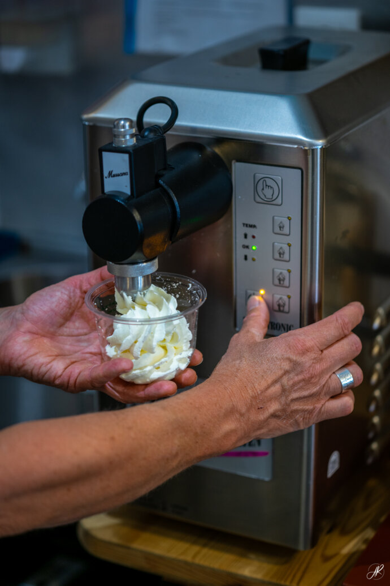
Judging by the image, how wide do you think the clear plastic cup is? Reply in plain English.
Width-wise, the clear plastic cup comes in at 9.1 cm.
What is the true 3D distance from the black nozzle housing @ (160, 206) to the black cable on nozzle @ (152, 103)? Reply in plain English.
The straight-line distance between the black nozzle housing @ (160, 206) and the black cable on nozzle @ (152, 103) is 9.2 cm.
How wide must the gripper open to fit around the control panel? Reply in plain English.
To grasp the control panel, the gripper must open about 5.8 cm.
